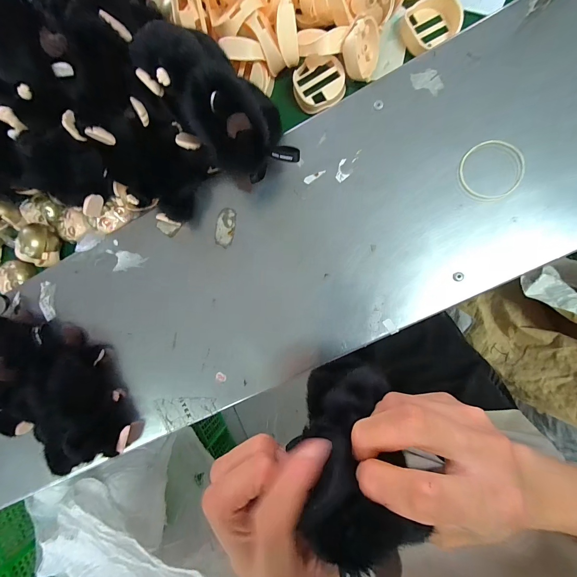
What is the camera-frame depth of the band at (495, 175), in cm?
27.6
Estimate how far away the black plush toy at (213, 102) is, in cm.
26.5
